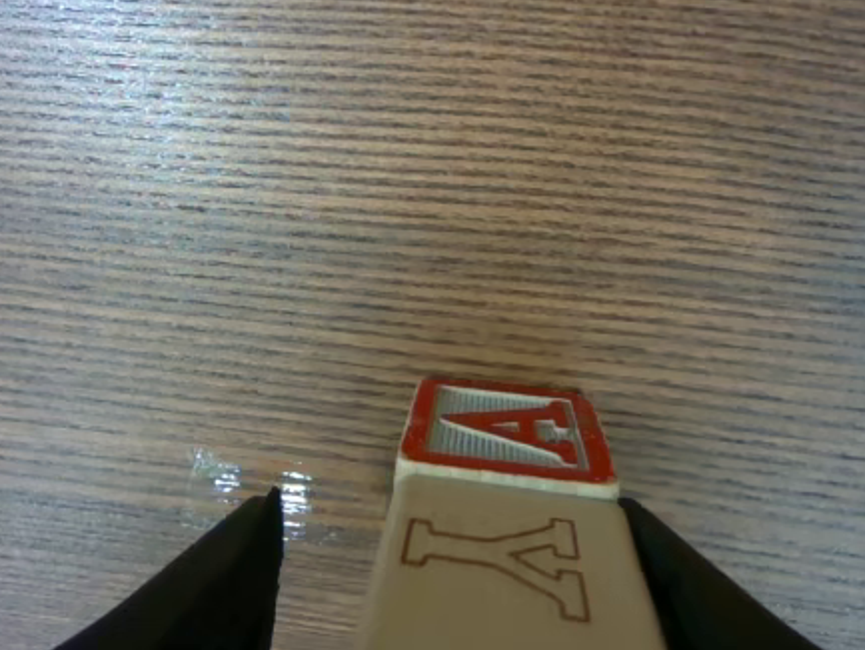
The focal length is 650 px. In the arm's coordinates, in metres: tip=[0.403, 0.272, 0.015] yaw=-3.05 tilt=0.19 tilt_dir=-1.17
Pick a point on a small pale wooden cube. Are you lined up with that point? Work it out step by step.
Small pale wooden cube: pixel (510, 575)
Where the gripper would land: (451, 448)
Offset right in the picture ~ 0.009 m
Offset up in the picture ~ 0.009 m (measured parallel to the ground, though from here the point appears below the landing spot)
Picture right, in the arm's axes = (cos(yaw), sin(yaw)) = (cos(-3.05), sin(-3.05)) = (-0.996, -0.091)
Picture up, in the arm's axes = (-sin(yaw), cos(yaw)) = (0.091, -0.996)
Move = offset right * picture right + offset up * picture up = 0.009 * (-0.996, -0.091) + 0.009 * (0.091, -0.996) = (-0.008, -0.010) m
Target = tip + move = (0.403, 0.272) + (-0.008, -0.010) = (0.395, 0.262) m
Distance to move = sqrt((-0.008)**2 + (-0.010)**2) = 0.013 m
Lined up (within 0.02 m)? 0.013 < 0.02, so yes
